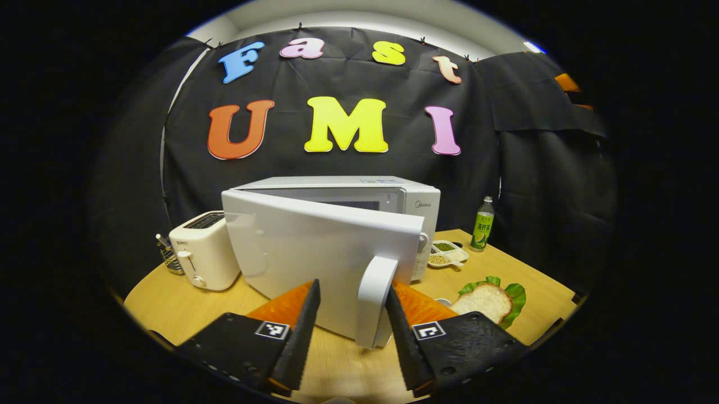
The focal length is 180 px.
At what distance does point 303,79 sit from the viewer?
571 mm

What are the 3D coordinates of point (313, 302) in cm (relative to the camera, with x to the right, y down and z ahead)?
(-3.1, 8.0, 10.8)

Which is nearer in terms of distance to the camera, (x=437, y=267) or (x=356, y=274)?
(x=356, y=274)

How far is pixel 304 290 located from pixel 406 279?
8.2cm

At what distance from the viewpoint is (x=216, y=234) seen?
278 mm

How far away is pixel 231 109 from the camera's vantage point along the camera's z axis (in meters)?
0.511

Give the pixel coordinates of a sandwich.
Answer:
(489,297)

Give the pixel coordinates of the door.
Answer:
[314, 252]

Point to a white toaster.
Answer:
(204, 255)

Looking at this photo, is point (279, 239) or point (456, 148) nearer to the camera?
point (279, 239)

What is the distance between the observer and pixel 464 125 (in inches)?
28.64

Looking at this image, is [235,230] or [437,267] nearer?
[235,230]

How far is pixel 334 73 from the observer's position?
1.946 ft

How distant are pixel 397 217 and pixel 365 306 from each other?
0.273 ft

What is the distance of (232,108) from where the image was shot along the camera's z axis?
1.674ft

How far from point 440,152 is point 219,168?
96.2 cm

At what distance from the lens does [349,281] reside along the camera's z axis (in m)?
0.153

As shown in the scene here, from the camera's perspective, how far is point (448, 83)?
681 mm

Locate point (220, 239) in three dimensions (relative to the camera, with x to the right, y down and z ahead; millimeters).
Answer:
(-285, 82, 289)

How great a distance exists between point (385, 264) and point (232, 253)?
0.380 meters
